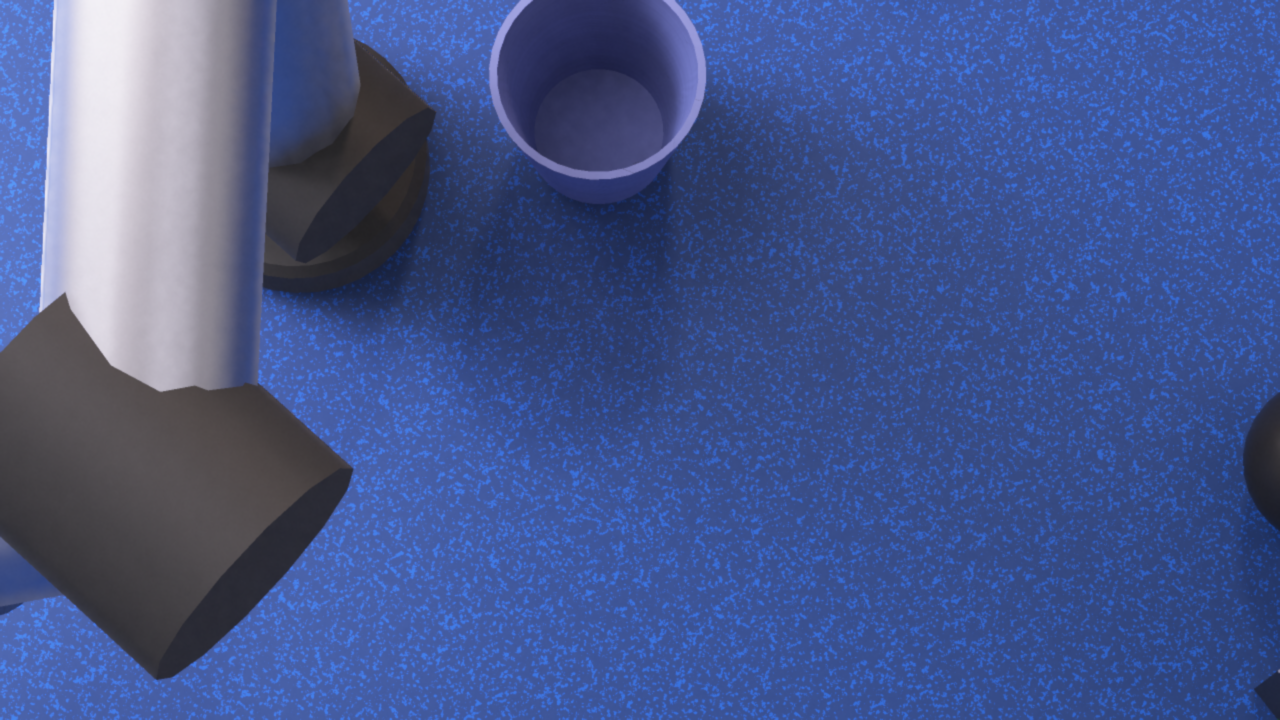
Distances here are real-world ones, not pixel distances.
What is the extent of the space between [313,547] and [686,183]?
0.683 ft

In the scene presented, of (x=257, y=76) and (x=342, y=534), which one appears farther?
(x=342, y=534)

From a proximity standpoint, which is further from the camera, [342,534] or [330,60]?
[342,534]

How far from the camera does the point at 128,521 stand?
1.075 metres

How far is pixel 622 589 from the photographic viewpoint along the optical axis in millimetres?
1604

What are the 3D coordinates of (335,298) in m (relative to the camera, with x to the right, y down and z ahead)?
(-0.121, -0.024, 1.626)

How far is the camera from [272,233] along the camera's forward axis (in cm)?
153.3

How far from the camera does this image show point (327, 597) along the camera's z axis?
1603mm

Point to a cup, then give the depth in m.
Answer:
(597, 90), 1.639 m

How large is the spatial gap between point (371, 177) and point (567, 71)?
5.06 inches

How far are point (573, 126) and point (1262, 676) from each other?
1.145ft

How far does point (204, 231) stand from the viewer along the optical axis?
1086 millimetres

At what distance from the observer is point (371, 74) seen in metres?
1.526

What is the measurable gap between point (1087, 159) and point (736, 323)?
15.6 cm

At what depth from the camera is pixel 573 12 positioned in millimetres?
1585

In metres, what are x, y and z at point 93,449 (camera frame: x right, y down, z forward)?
(-0.144, 0.024, 1.076)

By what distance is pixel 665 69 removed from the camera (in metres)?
1.604
